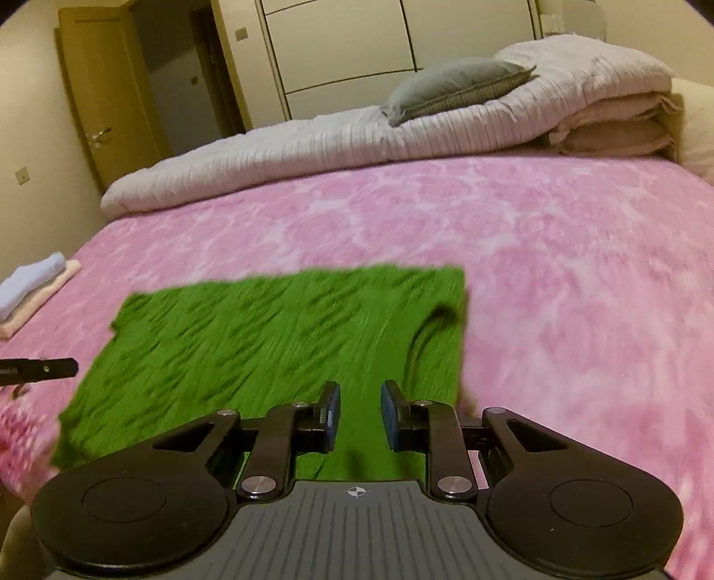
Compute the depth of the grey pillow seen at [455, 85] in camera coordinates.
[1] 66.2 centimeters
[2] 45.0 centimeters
[1] 66.2 centimeters
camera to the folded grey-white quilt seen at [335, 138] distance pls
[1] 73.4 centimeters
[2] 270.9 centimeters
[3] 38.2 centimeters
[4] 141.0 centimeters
[1] 73.4 centimeters
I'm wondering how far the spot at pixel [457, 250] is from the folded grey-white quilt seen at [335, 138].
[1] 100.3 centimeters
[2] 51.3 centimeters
[2] 51.3 centimeters
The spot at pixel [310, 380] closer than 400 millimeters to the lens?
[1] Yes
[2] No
[1] Yes
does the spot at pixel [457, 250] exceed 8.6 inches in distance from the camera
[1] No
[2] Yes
[2] Yes
